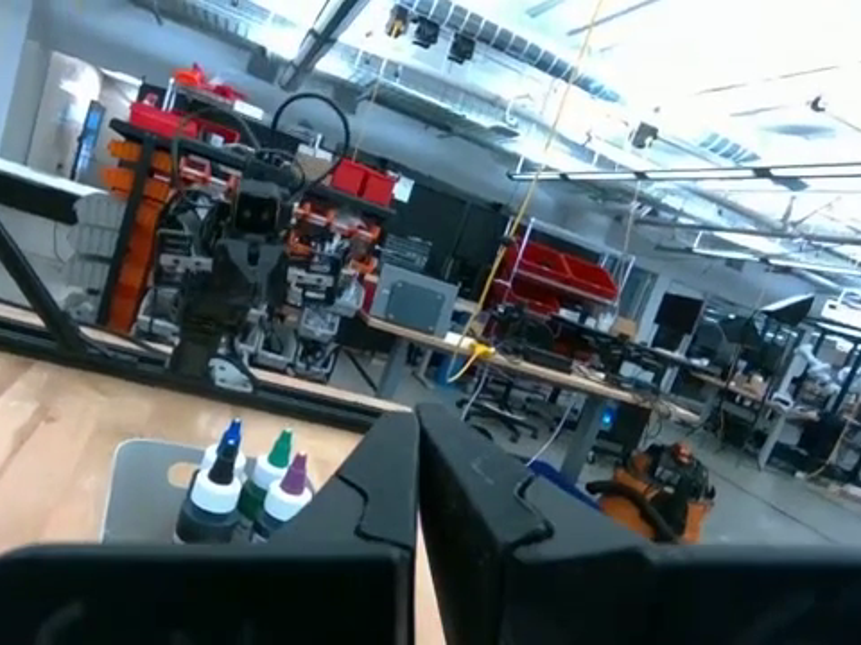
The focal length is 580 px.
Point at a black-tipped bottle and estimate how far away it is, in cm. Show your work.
Location: (208, 518)
Edge pixels: (188, 489), (238, 494)
Apparent size = √((238 - 188)² + (494 - 489)²) = 50 px
True size ≈ 3.0 cm
Depth = focal length × true size / apparent size = 580 × 3.0 / 50 = 34.8 cm
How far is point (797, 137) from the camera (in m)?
4.633
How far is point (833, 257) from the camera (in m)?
4.936
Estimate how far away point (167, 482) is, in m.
0.424
